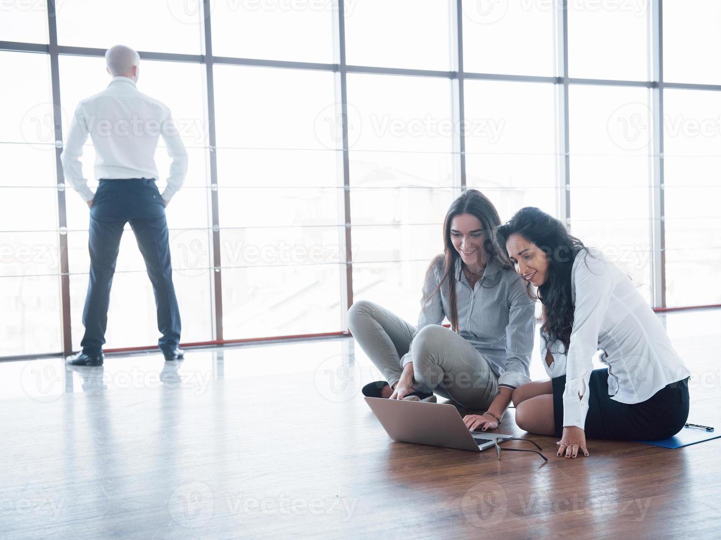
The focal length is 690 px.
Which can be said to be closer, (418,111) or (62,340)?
(62,340)

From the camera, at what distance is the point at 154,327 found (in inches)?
161

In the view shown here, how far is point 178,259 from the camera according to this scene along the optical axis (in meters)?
4.11

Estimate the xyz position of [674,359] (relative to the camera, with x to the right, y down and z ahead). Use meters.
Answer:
(0.79, 0.22, 1.72)

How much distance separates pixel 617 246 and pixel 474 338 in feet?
11.0

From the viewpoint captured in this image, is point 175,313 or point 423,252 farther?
point 423,252

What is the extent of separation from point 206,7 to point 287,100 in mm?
704

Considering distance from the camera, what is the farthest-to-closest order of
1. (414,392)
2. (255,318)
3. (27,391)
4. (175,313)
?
(255,318) → (175,313) → (27,391) → (414,392)

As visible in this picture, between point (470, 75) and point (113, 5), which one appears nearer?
point (113, 5)

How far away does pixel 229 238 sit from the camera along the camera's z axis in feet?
13.8

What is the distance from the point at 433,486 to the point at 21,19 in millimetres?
3567

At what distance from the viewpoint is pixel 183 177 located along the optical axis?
3530 mm

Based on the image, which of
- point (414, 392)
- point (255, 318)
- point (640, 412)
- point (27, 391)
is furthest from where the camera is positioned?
point (255, 318)

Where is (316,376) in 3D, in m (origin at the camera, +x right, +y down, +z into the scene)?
(-0.19, 0.46, 2.97)

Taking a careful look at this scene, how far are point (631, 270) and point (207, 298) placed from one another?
10.4 feet

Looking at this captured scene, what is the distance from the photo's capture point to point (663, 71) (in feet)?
16.9

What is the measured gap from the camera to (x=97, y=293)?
10.9 feet

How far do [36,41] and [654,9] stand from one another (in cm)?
417

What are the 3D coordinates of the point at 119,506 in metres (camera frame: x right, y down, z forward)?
(-0.50, 0.49, 1.45)

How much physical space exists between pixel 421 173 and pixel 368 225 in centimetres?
52

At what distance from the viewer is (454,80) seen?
4.64 meters

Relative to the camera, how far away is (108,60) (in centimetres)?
335

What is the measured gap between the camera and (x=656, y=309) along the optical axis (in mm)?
5106
